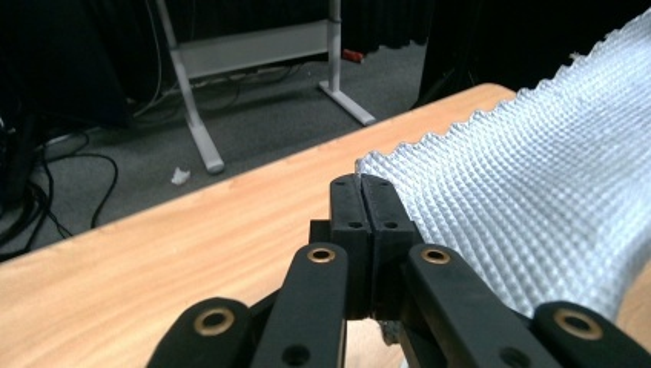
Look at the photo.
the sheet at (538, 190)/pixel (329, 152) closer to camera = sheet at (538, 190)
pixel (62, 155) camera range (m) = 1.42
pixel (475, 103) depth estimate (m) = 0.51
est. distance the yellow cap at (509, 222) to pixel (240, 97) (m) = not in this picture
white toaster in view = nope
